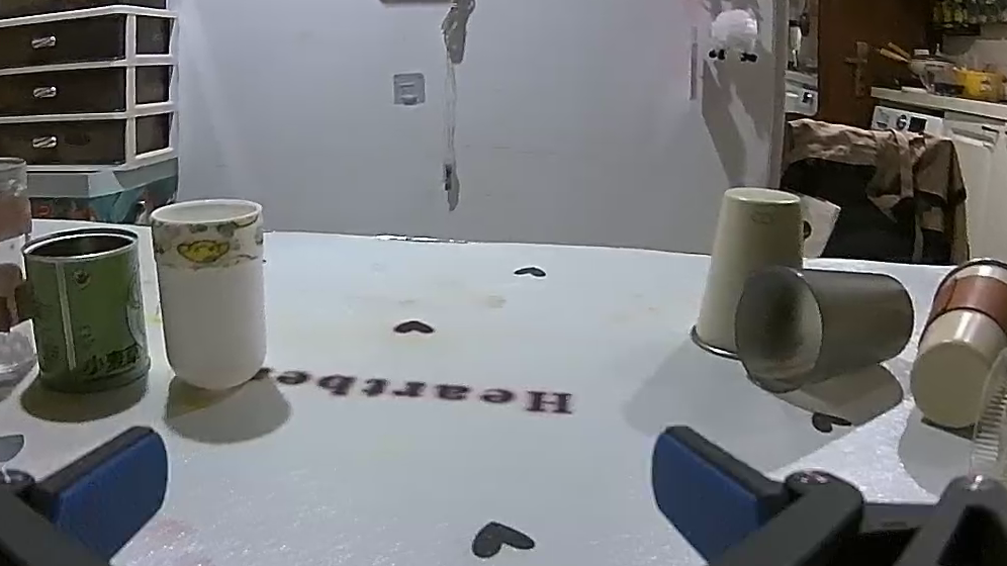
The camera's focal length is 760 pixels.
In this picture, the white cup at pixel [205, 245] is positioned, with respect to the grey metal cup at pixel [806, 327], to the left.
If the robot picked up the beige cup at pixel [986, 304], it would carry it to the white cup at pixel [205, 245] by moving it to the left in the frame.
